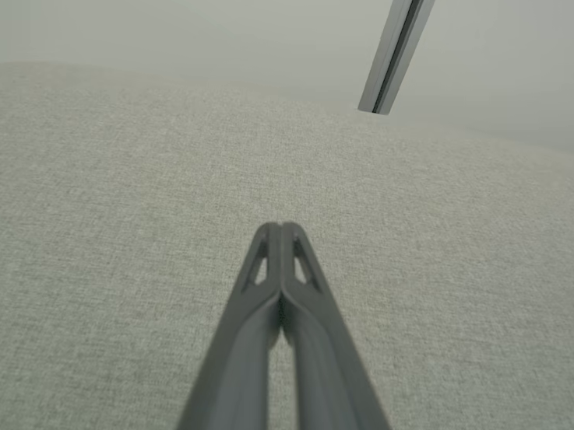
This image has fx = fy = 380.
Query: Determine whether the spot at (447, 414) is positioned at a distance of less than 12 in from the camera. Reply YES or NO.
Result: YES
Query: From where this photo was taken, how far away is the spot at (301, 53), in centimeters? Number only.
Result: 68.5
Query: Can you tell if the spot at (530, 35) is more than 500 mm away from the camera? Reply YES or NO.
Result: YES
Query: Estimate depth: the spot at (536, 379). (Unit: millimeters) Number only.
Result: 194
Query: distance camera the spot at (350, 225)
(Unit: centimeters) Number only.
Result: 25.8
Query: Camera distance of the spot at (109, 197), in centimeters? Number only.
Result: 24.4
